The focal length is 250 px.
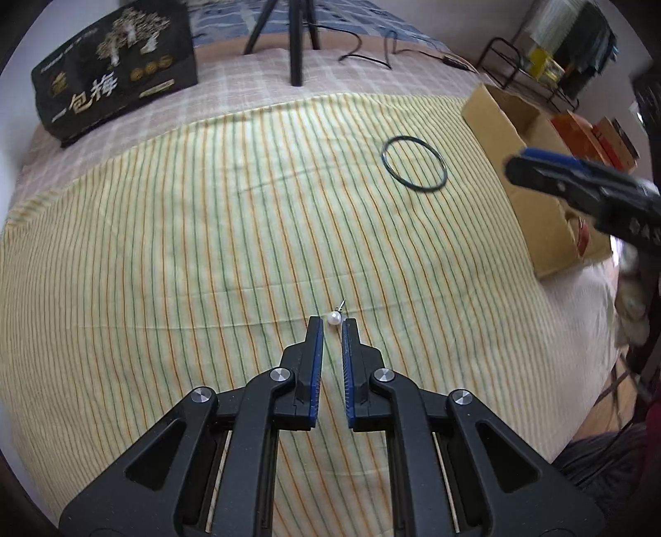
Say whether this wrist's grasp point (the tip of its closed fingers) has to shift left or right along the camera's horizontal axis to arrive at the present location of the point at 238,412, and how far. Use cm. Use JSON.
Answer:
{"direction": "left", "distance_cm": 2.4}

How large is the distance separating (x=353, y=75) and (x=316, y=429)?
391mm

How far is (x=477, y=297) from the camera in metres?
0.185

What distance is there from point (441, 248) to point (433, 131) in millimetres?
156

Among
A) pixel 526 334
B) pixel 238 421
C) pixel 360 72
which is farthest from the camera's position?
pixel 360 72

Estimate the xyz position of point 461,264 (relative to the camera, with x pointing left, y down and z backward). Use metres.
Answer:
(-0.108, 0.003, -0.193)

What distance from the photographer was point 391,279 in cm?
17.8

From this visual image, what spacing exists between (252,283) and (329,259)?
0.055 m

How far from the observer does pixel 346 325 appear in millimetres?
111

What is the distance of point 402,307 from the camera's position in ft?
0.565

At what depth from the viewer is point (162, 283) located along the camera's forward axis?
0.149 metres

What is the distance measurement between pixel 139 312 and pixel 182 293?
0.125ft

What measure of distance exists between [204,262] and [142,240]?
61mm

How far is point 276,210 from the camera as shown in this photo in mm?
184

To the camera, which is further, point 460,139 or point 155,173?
point 460,139

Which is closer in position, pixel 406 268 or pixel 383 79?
pixel 406 268

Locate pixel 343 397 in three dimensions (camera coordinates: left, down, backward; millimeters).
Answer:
(-7, 87, -145)

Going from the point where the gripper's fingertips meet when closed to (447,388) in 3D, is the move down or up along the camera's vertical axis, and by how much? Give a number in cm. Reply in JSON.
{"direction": "down", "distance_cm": 5.9}

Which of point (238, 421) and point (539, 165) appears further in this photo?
point (539, 165)

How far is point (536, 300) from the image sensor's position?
0.645 feet

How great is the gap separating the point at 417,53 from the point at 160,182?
20.43 inches

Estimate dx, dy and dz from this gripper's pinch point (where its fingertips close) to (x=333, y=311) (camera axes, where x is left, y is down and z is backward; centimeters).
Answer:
(-0.2, -0.2, -3.1)

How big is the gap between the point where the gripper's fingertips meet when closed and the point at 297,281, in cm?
4.8

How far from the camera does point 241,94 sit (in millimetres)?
233

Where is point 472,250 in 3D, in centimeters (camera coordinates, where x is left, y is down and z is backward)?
(-12.4, -0.9, -20.0)

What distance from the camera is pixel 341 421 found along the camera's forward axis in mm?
139

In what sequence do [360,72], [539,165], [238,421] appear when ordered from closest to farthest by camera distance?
[238,421] → [539,165] → [360,72]
